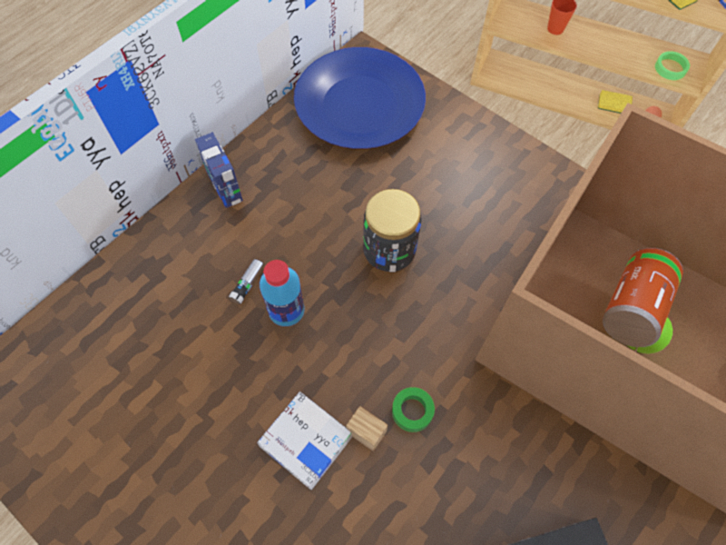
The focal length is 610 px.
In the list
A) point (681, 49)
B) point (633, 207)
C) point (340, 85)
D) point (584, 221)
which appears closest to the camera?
point (633, 207)

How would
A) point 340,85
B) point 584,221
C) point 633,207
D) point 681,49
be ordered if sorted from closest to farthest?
point 633,207 < point 584,221 < point 340,85 < point 681,49

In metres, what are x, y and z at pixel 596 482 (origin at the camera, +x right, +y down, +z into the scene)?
(0.287, 0.258, 0.751)

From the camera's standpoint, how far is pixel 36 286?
835 mm

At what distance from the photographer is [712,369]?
813 mm

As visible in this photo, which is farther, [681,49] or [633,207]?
[681,49]

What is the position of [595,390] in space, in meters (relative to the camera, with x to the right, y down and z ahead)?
(0.261, 0.132, 0.684)

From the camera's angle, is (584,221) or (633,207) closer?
(633,207)

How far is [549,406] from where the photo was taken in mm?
792

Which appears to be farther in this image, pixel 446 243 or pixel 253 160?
pixel 253 160

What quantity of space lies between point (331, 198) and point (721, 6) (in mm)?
1404

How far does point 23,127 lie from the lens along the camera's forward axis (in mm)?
669

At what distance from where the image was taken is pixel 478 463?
2.492 ft

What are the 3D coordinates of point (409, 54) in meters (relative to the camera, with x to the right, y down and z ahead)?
(0.171, -0.798, 2.233)

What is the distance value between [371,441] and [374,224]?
0.27 m

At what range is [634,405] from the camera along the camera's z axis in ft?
2.16

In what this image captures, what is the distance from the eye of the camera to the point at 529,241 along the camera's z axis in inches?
35.47

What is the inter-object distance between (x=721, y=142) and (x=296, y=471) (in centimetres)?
198.0

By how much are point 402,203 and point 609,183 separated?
0.29 meters

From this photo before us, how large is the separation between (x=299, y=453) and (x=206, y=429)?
13.0 cm

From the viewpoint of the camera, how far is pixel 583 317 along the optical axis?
33.25 inches

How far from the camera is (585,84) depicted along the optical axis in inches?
84.83

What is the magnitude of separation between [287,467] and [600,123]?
1.78 metres
